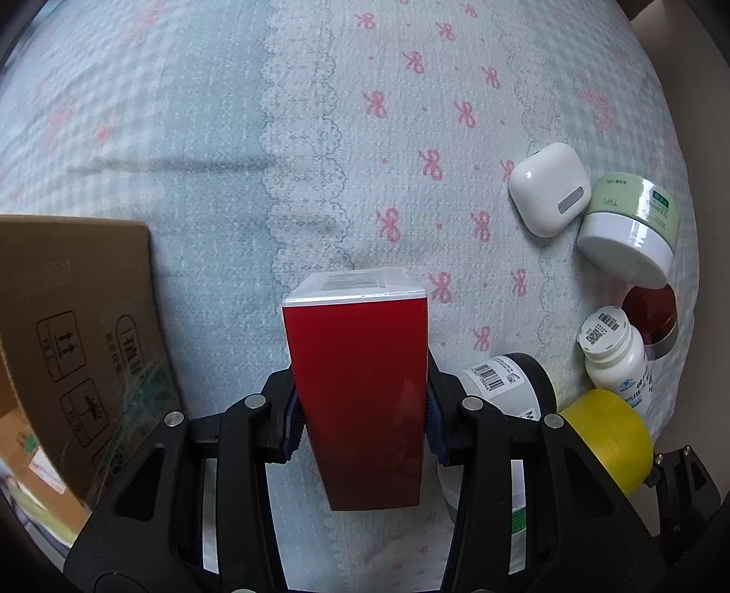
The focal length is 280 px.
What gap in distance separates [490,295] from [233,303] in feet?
0.400

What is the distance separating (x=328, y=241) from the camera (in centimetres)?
11.8

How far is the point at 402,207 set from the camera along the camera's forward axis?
11.9 centimetres

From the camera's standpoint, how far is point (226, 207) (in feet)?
0.364

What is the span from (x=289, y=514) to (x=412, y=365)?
0.520 feet

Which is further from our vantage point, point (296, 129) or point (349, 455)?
point (296, 129)

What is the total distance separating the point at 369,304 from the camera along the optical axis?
76 millimetres

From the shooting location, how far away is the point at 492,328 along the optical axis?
132 millimetres

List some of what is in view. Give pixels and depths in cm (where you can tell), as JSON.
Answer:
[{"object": "red box", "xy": [358, 388], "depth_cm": 8.0}, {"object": "cardboard box", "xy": [78, 329]}, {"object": "bow-patterned cloth", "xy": [365, 137], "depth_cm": 11.3}]

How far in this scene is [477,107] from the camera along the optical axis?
11.5 cm

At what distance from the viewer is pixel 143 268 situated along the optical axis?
0.345ft

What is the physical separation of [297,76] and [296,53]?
1.6 cm

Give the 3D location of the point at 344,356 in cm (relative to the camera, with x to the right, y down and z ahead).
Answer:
(-0.6, 2.1, 7.8)

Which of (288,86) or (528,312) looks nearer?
(288,86)

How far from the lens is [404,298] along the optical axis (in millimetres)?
76

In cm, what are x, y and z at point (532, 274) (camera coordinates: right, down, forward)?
(8.7, -0.4, 13.0)

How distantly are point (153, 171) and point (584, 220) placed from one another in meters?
0.233
